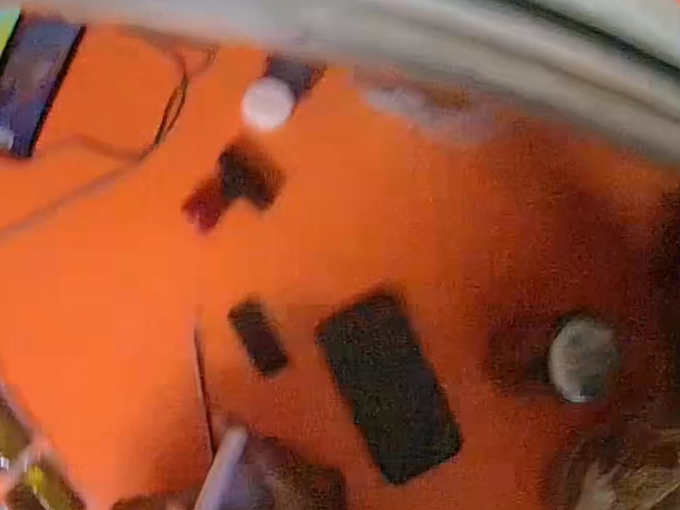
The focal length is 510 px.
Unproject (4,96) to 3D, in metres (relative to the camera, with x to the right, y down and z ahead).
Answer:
(-0.341, -0.157, 0.423)

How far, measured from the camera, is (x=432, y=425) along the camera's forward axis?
0.438 m

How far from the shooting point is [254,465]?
39.7cm

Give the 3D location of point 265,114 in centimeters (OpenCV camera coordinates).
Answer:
(-6.8, -13.1, 46.3)

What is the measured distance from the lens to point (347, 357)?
1.476ft

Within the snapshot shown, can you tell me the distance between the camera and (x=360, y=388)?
0.445 meters

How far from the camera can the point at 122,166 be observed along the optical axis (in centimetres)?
44.1

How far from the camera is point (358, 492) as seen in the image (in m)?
0.402

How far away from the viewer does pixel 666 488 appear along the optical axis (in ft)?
1.086

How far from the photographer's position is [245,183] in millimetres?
454

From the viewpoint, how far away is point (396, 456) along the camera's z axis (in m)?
0.425

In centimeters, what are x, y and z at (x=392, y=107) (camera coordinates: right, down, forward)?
(5.1, -13.8, 47.0)
